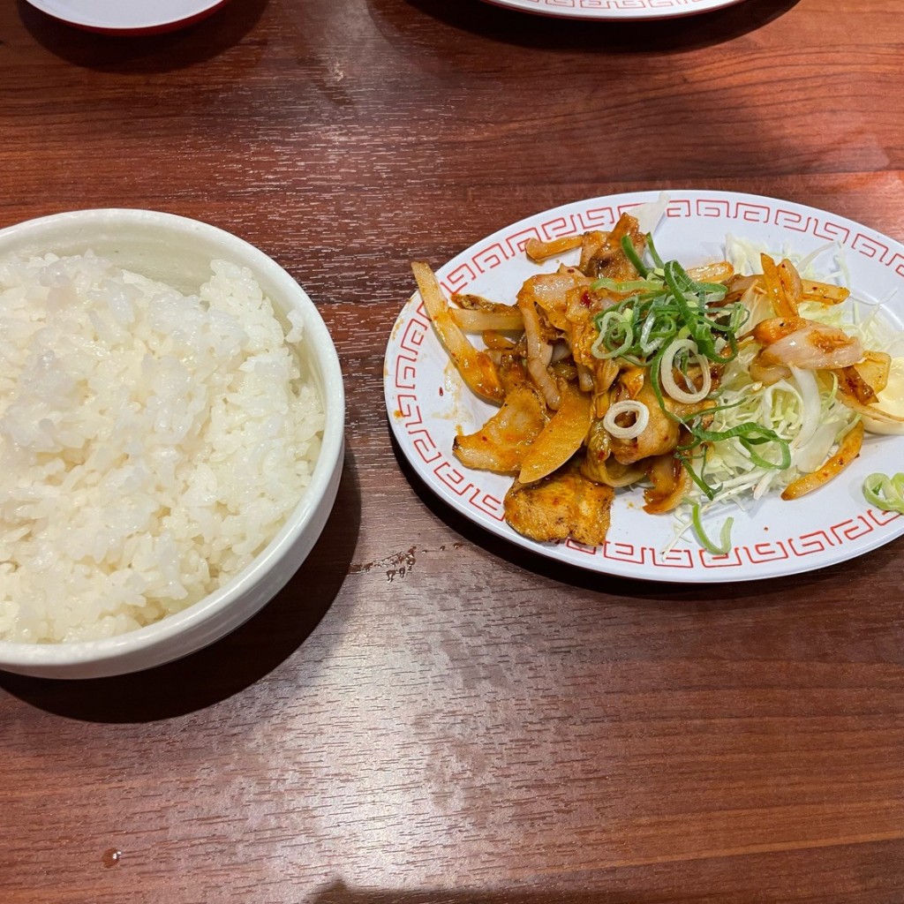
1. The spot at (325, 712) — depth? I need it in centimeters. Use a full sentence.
The estimated depth of the spot at (325, 712) from the camera is 34.4 centimetres.
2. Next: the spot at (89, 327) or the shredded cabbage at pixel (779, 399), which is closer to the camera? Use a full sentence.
Of the spot at (89, 327) and the shredded cabbage at pixel (779, 399), the shallower in depth is the spot at (89, 327).
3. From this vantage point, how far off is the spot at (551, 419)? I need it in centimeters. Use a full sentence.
The spot at (551, 419) lies at roughly 39.0 centimetres from the camera.
